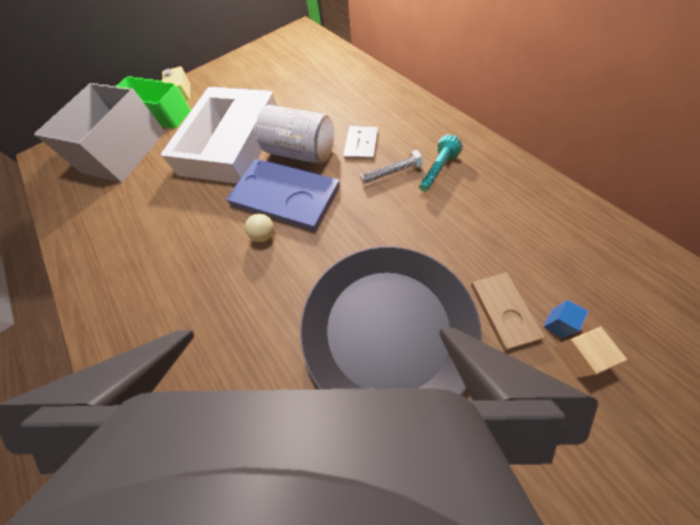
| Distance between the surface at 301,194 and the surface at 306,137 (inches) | 3 |
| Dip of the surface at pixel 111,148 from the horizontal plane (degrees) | 90 |
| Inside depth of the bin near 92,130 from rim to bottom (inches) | 3 |
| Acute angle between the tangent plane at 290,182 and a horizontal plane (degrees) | 0 |
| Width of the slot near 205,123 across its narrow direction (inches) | 2 |
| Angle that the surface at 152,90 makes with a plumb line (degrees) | 0 |
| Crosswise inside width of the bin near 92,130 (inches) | 4 |
